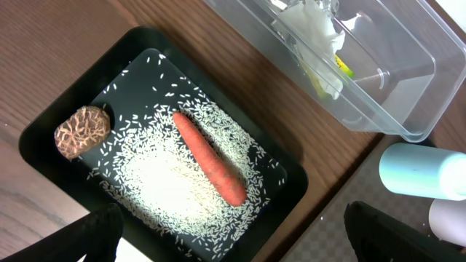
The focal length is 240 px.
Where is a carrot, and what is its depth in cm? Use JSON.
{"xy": [223, 179], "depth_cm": 27.7}
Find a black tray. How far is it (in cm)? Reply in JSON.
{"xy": [65, 172], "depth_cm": 26.6}
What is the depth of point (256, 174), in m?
0.315
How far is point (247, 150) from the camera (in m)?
0.312
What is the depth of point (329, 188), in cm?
33.9
